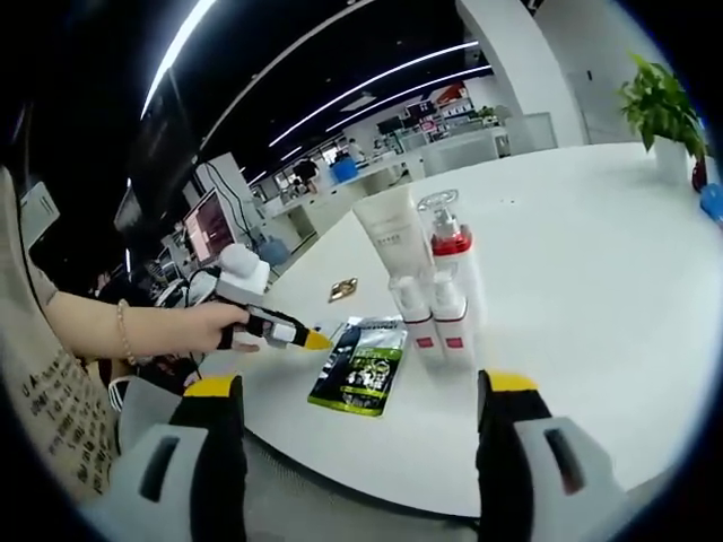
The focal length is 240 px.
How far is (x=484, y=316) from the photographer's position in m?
0.232

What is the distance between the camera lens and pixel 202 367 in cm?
47.5

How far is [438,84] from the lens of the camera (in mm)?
3924

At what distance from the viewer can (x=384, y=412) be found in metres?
0.219

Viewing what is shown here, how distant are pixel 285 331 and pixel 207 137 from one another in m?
4.219

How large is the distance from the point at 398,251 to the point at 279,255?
3.532 m

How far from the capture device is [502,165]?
0.751 meters

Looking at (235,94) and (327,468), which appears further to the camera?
(235,94)

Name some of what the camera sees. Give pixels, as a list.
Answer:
- white table [589, 282]

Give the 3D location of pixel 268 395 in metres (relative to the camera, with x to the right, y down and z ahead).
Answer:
(-0.141, 0.195, 0.312)

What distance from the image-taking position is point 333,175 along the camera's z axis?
2.855 meters

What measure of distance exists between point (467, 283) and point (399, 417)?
14.9 cm

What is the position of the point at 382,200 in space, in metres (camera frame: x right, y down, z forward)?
(0.021, -0.064, 0.210)

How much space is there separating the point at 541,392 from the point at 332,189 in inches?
112.35

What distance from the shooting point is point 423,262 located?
0.223 metres

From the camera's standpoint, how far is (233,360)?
0.444 meters

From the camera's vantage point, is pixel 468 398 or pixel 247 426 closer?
pixel 468 398
